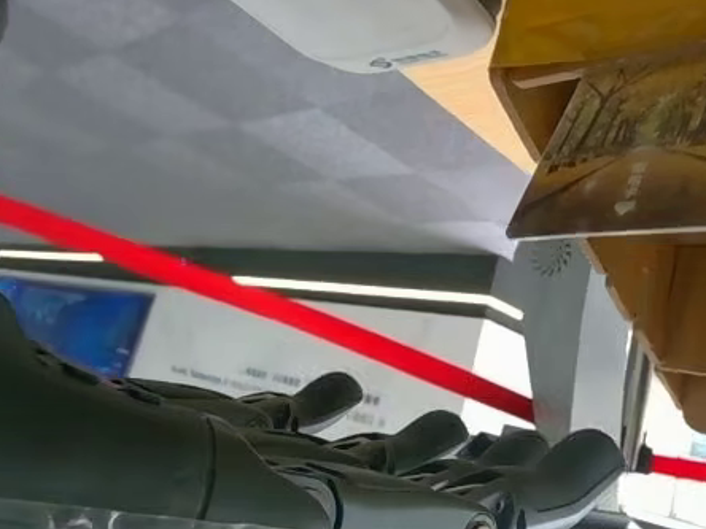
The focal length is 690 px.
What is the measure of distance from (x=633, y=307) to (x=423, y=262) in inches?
136.63

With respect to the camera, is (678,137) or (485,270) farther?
(485,270)

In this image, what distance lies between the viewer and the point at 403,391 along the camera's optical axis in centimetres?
345.8

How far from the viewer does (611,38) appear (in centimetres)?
16.0

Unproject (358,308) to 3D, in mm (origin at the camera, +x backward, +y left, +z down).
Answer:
(-3954, -44, 256)

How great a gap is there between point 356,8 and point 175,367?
195.84 inches

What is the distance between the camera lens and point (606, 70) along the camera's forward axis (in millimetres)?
162

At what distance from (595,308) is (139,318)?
4787 mm

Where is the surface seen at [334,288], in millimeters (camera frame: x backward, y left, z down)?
(-4146, 95, 144)

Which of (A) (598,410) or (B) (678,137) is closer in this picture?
(B) (678,137)

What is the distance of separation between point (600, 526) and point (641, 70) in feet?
4.186

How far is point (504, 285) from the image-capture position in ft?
11.009

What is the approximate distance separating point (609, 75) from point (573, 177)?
0.036 meters

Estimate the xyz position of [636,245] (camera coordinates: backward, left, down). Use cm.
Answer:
(-24.0, -10.4, -0.7)

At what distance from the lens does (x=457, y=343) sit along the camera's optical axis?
3.376 m

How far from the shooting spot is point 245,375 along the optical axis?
4.403m

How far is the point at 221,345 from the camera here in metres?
4.690

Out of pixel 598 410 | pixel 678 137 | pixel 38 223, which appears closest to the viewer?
pixel 678 137

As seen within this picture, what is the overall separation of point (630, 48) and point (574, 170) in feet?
0.121

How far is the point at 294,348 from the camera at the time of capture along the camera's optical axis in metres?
4.152

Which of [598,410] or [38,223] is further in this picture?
[598,410]

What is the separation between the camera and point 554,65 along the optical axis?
17.1 centimetres

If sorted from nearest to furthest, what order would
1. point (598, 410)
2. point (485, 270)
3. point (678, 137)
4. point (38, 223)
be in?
point (678, 137) < point (38, 223) < point (598, 410) < point (485, 270)
